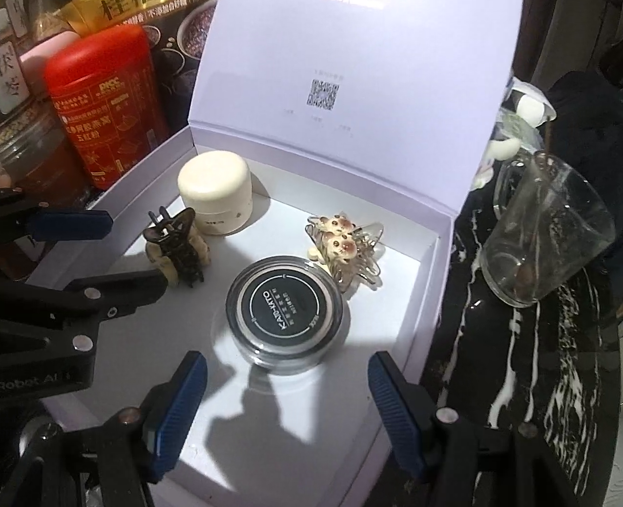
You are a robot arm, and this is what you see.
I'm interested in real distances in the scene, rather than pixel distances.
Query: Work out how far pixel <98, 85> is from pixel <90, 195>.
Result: They're about 13.1 centimeters apart.
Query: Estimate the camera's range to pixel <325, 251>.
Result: It's 18.4 centimeters away.
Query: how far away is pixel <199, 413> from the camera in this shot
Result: Around 15.1 centimeters.
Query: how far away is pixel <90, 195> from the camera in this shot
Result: 24.9 centimeters, roughly.
